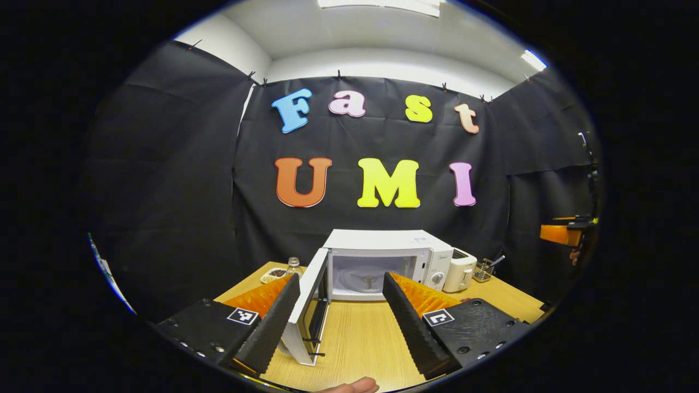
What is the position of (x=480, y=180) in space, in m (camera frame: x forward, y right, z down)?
(0.835, 0.813, -0.126)

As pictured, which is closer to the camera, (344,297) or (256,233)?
(344,297)

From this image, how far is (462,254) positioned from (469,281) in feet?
0.445

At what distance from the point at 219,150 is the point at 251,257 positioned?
0.685 metres

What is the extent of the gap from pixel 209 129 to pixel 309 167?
1.981ft

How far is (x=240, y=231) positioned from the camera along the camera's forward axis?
81.4 cm

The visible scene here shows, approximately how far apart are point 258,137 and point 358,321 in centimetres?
107.4

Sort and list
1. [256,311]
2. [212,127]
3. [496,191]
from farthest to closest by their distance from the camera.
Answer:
[496,191] > [212,127] > [256,311]

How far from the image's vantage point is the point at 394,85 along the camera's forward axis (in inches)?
36.01

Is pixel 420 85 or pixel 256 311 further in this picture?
pixel 420 85

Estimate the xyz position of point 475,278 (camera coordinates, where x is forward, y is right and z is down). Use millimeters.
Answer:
(523, 548, 391)

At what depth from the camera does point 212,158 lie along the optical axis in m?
0.650

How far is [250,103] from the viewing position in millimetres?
835

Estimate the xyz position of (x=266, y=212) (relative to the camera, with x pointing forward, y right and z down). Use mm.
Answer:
(846, -425, 84)

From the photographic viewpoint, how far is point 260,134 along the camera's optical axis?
0.857 metres

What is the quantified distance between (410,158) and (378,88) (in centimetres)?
58.0

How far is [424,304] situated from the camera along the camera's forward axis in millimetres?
83

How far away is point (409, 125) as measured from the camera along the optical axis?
2.992ft

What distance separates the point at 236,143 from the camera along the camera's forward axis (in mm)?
825

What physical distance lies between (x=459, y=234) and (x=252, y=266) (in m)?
1.215

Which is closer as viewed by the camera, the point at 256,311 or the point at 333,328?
the point at 256,311

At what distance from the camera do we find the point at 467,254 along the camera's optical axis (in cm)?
52.9

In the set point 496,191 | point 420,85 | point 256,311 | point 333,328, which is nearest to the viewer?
point 256,311
